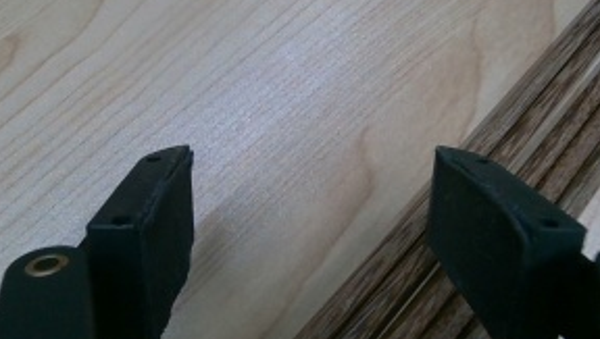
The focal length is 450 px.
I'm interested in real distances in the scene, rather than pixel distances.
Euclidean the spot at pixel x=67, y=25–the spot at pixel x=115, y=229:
3.8 in.
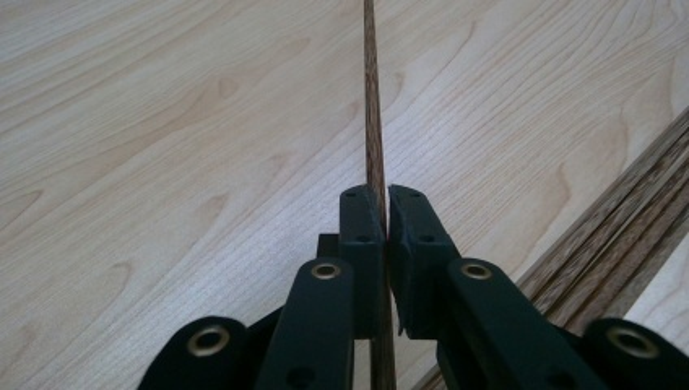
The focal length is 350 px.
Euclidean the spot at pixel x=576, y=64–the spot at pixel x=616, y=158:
2.5 in.
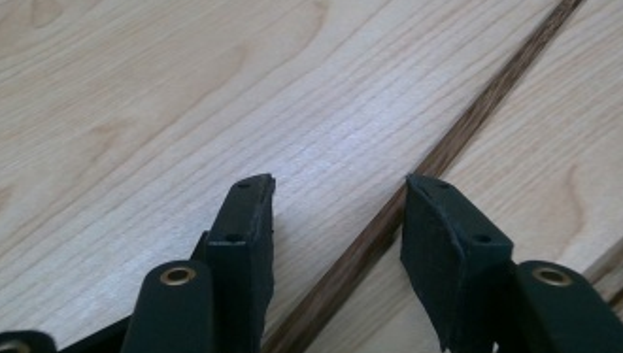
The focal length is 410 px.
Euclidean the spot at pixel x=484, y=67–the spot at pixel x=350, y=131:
2.0 in.
